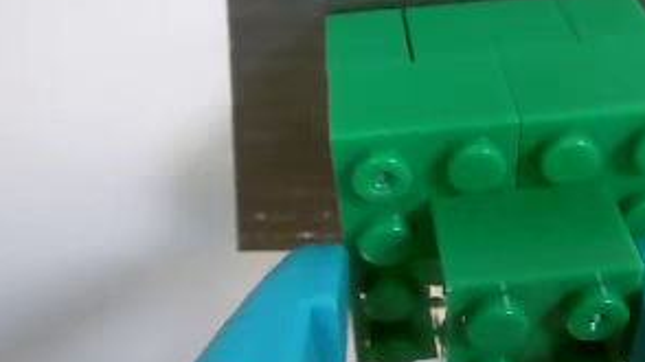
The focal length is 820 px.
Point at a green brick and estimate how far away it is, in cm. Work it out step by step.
Position in the image: (542, 262)
Edge pixels: (447, 301), (639, 287)
Size in the image = √((639 − 447)² + (301 − 287)²) = 193 px
Real size ≈ 1.5 cm
Depth = focal length × real size / size in the image = 820 × 1.5 / 193 = 6.4 cm
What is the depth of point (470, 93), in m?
0.066
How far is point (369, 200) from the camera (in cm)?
6.6
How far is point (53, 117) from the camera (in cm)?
8.4
